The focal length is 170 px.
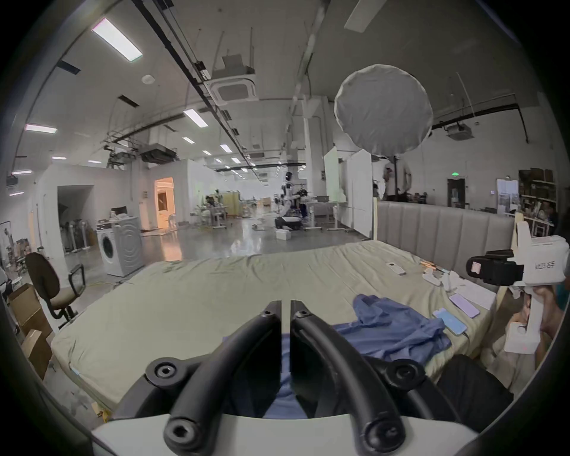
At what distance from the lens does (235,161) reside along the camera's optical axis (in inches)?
291.99

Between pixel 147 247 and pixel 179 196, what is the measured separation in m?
3.462

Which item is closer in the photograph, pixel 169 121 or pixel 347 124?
pixel 347 124

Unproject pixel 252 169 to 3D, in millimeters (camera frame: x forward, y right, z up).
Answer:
(7395, -1519, 2711)

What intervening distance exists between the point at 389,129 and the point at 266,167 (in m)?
6.876

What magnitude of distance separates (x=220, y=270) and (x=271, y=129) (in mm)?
8043

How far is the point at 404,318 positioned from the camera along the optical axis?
0.428m

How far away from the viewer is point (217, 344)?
41.1cm

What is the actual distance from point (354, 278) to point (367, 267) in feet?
0.550

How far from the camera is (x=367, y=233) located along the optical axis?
9.909ft

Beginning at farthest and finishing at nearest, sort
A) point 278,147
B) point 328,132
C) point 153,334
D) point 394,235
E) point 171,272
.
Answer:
1. point 278,147
2. point 328,132
3. point 394,235
4. point 171,272
5. point 153,334

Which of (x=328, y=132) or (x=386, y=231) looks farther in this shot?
(x=328, y=132)

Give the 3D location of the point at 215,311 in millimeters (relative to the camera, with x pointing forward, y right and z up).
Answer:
(580, -273, -328)

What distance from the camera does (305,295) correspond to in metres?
0.684

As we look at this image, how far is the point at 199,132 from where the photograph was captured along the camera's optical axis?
6303mm

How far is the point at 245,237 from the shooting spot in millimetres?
4049

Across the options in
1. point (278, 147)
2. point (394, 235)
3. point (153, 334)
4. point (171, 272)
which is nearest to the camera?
point (153, 334)

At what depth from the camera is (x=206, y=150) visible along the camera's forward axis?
679.1 centimetres

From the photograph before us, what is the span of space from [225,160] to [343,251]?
25.283 ft

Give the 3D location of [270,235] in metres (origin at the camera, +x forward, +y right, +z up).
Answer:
(4.070, -0.345, -0.171)

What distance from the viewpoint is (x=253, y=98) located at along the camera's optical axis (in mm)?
3027

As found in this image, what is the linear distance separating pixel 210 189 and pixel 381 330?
8159 mm

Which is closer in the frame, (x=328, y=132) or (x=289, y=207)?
(x=289, y=207)
